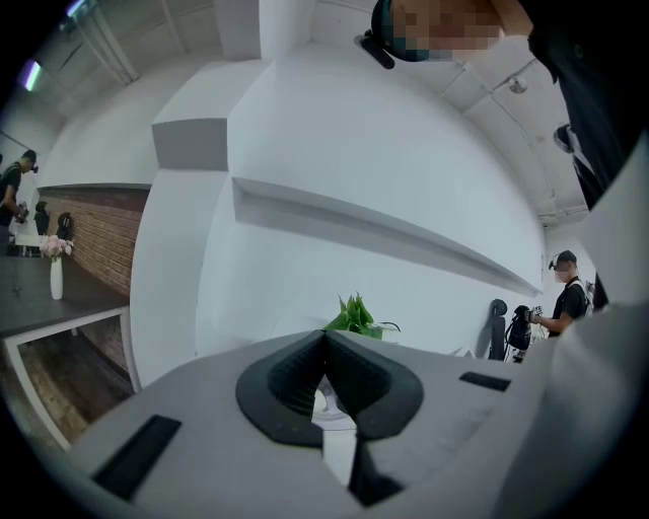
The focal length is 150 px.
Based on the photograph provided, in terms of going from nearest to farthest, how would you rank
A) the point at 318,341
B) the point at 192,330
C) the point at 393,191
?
the point at 318,341 < the point at 192,330 < the point at 393,191

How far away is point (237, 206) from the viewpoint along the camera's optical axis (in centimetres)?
65.3

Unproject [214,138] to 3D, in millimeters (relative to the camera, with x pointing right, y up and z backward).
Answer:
(-392, 428, -394)

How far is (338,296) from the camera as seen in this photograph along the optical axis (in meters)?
0.729

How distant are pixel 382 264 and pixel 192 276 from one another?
2.810 feet

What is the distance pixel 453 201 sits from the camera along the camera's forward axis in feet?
2.375

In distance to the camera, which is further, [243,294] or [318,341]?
[243,294]

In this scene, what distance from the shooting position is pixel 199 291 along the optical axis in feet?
1.511

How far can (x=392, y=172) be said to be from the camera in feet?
2.130

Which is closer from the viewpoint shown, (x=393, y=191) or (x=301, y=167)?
(x=301, y=167)

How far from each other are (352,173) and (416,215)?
361 millimetres

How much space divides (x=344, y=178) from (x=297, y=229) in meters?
0.313

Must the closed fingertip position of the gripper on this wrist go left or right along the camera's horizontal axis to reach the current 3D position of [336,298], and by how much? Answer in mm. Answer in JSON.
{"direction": "right", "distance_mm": 52}

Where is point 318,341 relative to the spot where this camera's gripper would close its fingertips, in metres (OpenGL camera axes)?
(-0.011, -0.004, 0.013)

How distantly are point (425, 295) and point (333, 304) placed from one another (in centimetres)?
58.1

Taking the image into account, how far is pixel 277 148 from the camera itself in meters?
0.558

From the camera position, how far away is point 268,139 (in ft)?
1.814

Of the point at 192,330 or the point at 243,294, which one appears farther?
the point at 243,294

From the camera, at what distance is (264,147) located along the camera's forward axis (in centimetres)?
54.8

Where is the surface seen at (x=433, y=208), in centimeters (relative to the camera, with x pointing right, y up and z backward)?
(57.4, 25.8, -68.2)

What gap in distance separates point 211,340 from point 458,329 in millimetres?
1585

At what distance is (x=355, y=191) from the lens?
606mm

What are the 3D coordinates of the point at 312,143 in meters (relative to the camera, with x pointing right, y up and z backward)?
(-0.049, 0.507, -0.587)

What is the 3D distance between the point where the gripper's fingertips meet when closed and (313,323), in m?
0.361

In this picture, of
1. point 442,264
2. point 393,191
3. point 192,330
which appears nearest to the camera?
point 192,330

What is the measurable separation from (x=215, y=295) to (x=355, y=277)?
2.172ft

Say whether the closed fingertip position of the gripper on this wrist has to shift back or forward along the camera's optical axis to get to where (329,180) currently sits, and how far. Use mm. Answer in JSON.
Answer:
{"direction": "forward", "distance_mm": 478}
